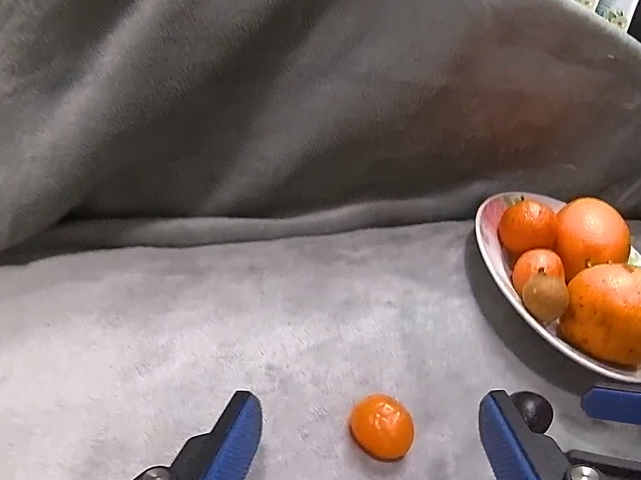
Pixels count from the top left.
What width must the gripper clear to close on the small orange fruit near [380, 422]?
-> 2.8 cm
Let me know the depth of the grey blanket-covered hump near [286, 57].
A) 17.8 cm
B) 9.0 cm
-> A)
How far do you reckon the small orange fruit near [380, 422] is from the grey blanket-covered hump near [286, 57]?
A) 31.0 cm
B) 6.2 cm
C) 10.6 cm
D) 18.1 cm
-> D)
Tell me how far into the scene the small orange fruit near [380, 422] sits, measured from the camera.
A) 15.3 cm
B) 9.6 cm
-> A)
